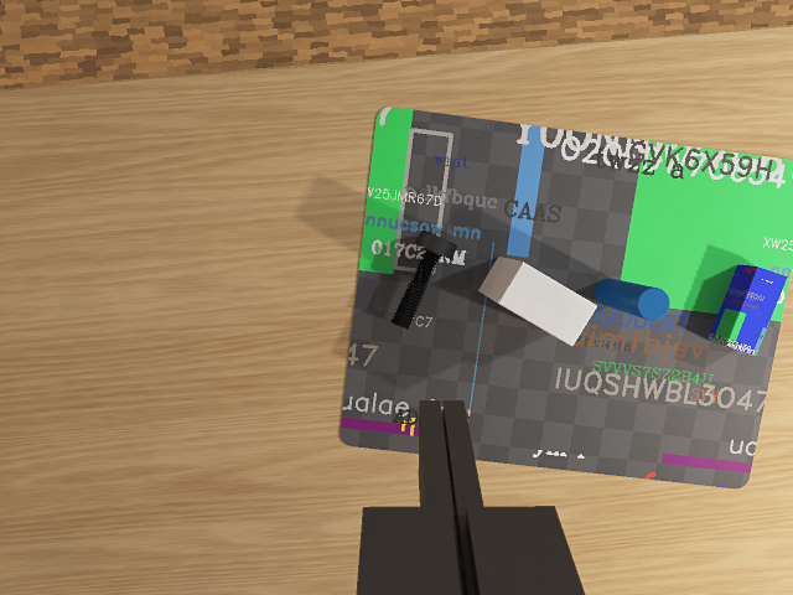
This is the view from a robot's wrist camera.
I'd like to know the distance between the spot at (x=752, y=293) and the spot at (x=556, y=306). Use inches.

About 6.9 inches.

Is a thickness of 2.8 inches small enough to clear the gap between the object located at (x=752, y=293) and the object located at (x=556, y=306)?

Yep.

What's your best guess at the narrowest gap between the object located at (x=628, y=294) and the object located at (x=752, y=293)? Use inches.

About 3.1 inches.

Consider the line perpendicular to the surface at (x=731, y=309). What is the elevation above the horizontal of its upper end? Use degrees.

About 1 deg.

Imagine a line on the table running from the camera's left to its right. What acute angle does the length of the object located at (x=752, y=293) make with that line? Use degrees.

About 72 deg.

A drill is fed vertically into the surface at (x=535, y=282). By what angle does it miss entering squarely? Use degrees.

About 0 deg.

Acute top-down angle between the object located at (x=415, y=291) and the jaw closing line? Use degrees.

About 65 deg.

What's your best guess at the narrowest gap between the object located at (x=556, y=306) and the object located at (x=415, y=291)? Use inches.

About 1.3 inches.

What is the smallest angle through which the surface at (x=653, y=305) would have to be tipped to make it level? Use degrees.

About 0 deg.

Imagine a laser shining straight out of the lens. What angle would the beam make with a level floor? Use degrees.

About 83 deg.

